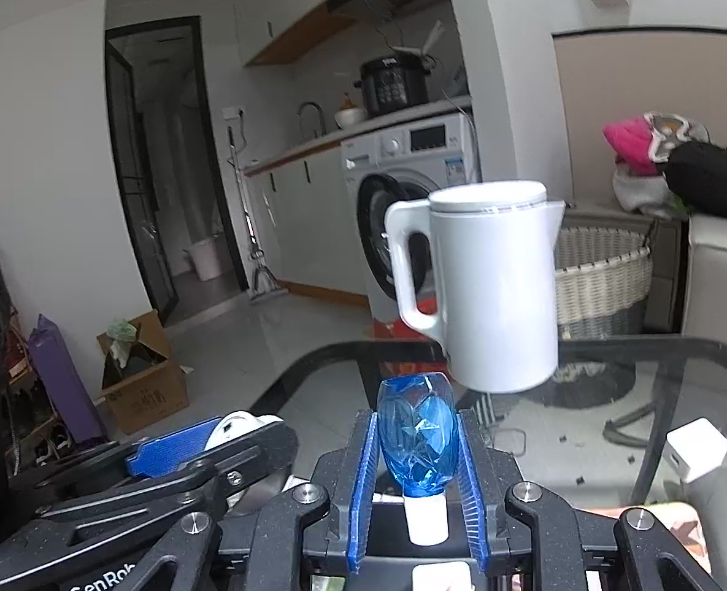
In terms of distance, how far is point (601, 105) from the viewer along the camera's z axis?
3.692ft

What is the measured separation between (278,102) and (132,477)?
283.0 cm

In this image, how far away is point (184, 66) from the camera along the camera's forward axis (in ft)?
8.899

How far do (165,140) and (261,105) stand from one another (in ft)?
4.249

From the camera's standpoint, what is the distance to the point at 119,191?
140.5 centimetres

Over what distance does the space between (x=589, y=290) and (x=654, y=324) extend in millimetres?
420

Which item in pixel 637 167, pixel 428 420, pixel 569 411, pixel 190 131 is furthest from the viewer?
pixel 190 131

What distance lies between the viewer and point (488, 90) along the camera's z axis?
3.192ft

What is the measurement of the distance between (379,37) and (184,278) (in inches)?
112.23

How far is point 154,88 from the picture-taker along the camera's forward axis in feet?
8.968

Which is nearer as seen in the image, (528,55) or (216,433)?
(216,433)

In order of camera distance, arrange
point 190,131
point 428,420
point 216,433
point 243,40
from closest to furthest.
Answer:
point 428,420
point 216,433
point 243,40
point 190,131

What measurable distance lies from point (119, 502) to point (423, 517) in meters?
0.099

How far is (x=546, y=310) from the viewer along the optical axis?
14.97 inches

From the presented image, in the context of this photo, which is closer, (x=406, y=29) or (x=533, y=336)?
(x=533, y=336)

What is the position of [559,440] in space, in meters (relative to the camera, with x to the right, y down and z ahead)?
(0.187, 0.138, 0.306)

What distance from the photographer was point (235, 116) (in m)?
2.307

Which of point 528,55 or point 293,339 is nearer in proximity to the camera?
point 528,55

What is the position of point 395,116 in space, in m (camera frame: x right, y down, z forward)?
(0.099, -0.664, 1.278)

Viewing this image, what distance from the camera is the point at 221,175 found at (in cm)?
232.5

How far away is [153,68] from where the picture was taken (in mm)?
2555

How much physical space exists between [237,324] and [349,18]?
1.940m

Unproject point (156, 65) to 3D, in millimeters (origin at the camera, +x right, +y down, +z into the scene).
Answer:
(-1929, -2089, 2547)
